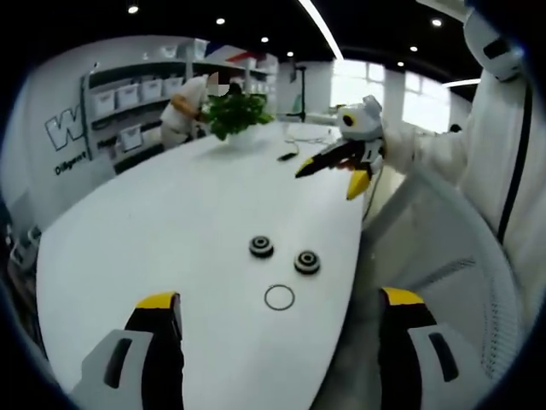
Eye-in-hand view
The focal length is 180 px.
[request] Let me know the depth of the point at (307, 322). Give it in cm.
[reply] Around 20.9 centimeters
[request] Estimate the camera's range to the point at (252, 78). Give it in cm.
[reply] Around 311.7 centimeters
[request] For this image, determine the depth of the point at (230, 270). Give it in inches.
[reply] Around 11.2 inches
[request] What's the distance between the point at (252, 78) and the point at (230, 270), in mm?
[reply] Around 4079 millimeters
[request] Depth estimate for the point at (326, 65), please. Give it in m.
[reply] Around 3.709 meters
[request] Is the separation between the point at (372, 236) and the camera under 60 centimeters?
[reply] Yes
